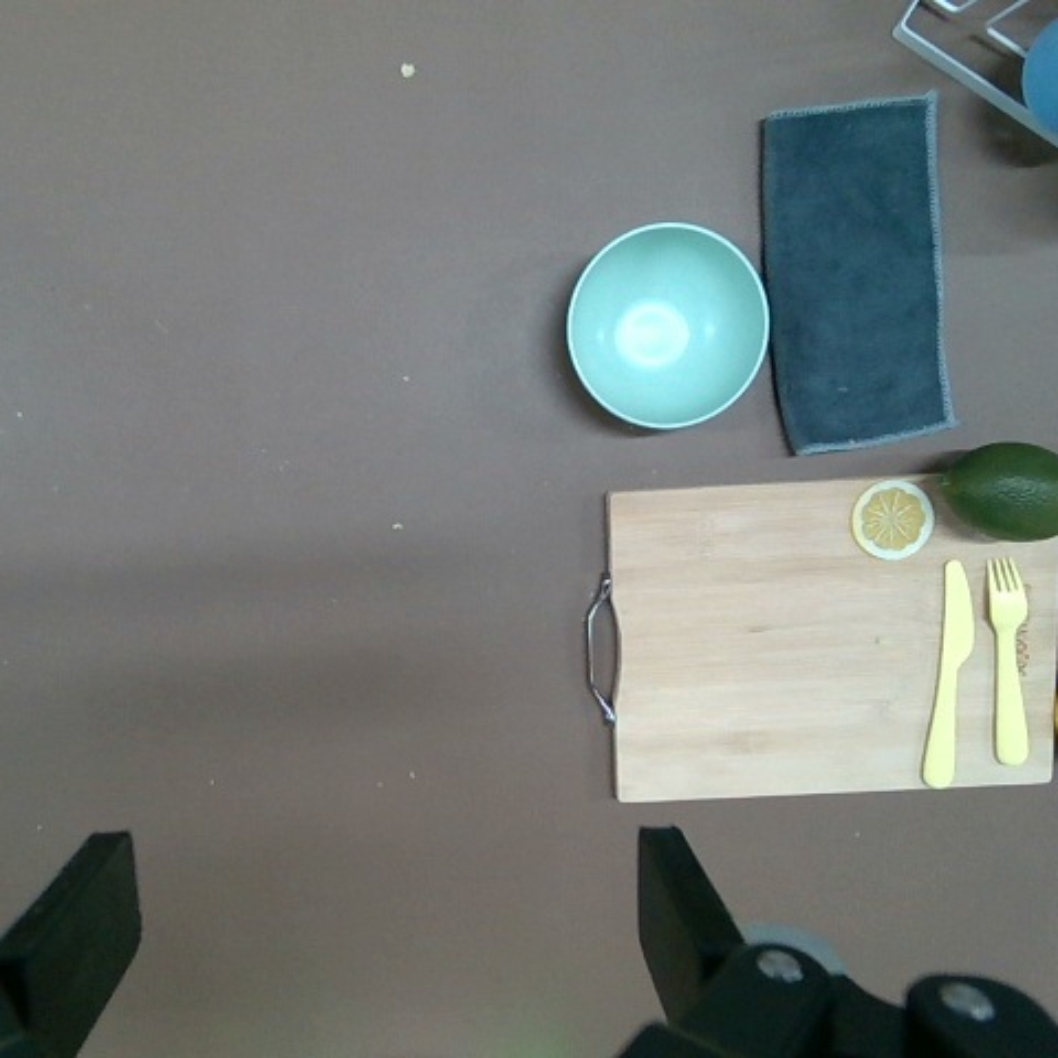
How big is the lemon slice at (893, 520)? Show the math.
Real size ~ 5.9 cm
Edge pixels: (851, 520), (933, 520)
Size in pixels = 933 - 851 = 82 px
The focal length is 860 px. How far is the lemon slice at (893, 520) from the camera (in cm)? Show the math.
Distance from the camera = focal length * real size / size in pixels = 860 * 5.9 / 82 = 61.9 cm
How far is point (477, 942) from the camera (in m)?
0.67
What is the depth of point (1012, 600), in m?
0.62
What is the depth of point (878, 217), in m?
0.60
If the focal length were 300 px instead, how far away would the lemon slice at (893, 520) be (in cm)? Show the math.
Distance from the camera = focal length * real size / size in pixels = 300 * 5.9 / 82 = 21.6 cm
